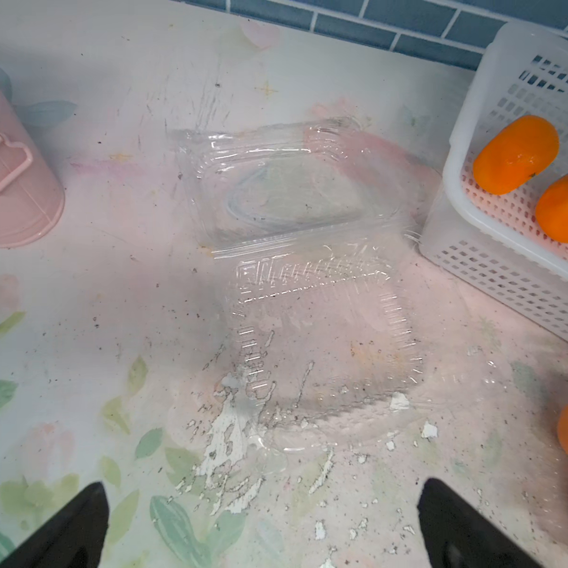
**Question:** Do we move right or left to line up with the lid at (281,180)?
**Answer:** From what I can see, right.

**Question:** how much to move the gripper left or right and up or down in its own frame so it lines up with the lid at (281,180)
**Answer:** You'd move 2.0 centimetres to the right and 4.1 centimetres up.

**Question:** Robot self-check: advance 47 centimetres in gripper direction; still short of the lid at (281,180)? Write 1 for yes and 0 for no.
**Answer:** 0

